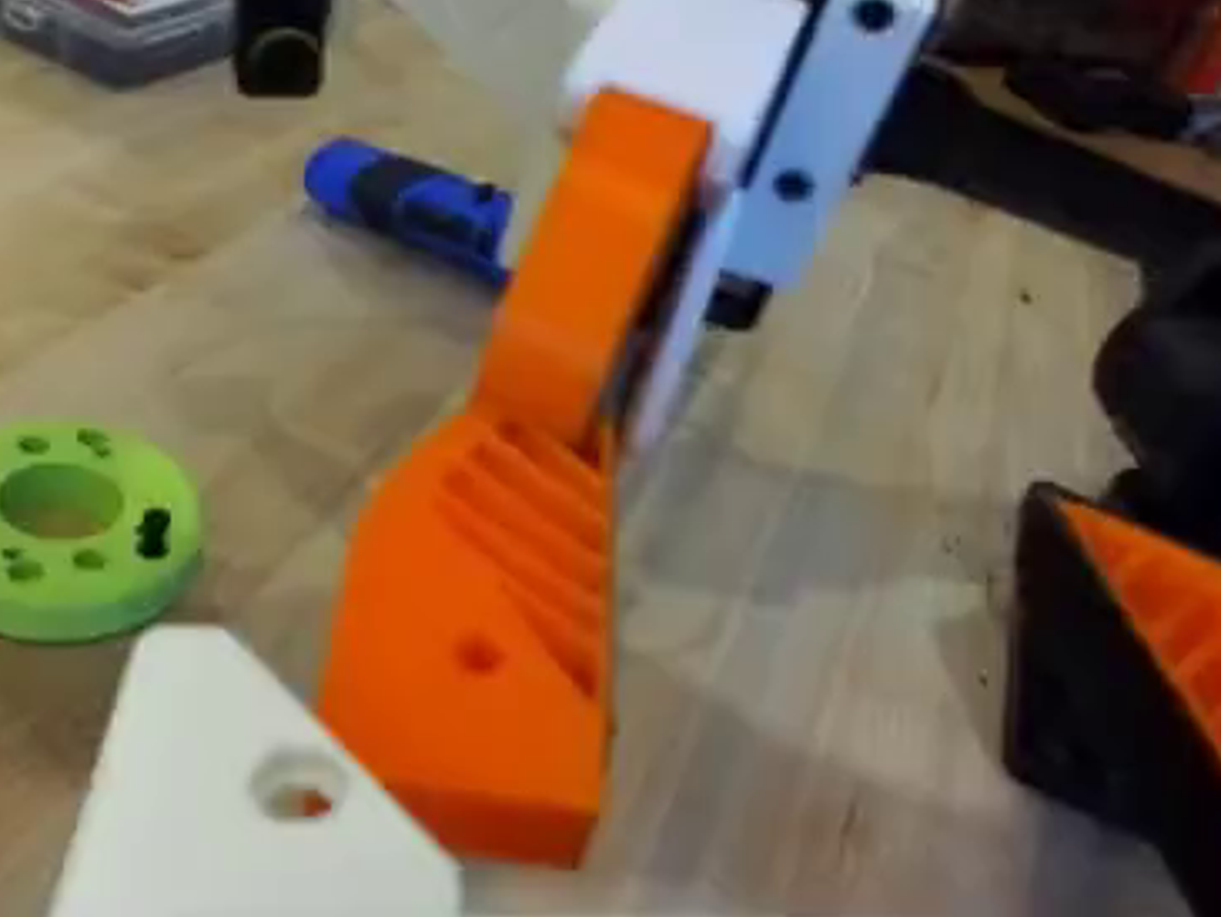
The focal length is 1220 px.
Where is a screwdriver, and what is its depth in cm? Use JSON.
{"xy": [409, 205], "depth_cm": 59.5}
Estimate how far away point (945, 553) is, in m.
0.518
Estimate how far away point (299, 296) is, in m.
0.557
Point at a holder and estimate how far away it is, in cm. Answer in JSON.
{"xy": [272, 824], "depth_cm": 10.5}
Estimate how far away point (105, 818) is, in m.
0.105
